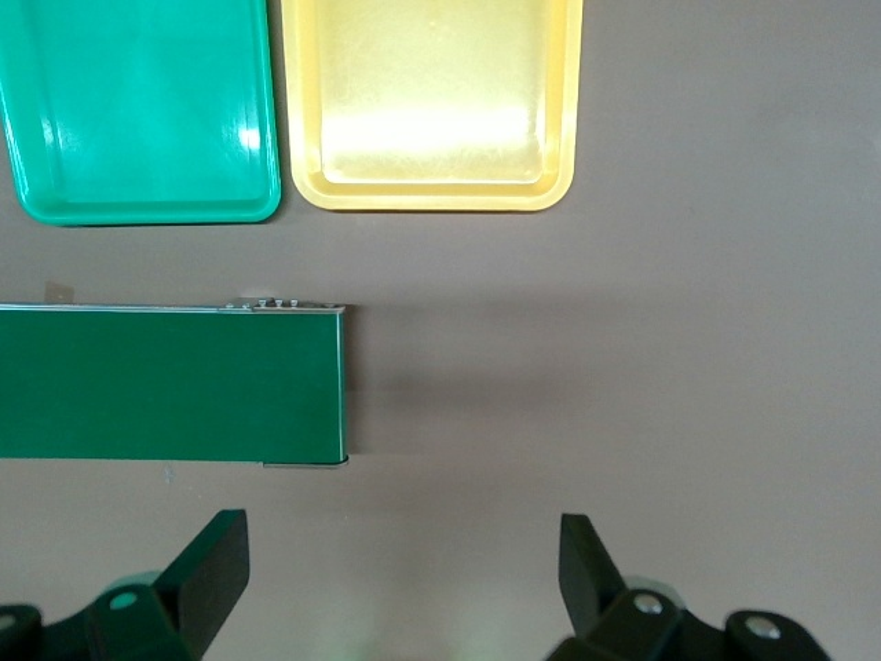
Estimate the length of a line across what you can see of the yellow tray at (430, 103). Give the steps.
Actual size ~ 26.6 cm
Opposite edges: (289, 105), (576, 105)
Apparent size = 576 - 289 = 287 px
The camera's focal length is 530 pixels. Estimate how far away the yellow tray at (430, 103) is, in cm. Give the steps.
Distance = focal length * actual size / apparent size = 530 * 26.6 / 287 = 49.1 cm
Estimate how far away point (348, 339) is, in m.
0.561
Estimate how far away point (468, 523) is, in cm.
61.1
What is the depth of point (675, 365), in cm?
56.8
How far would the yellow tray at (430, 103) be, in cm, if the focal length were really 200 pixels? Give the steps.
Distance = focal length * actual size / apparent size = 200 * 26.6 / 287 = 18.5 cm
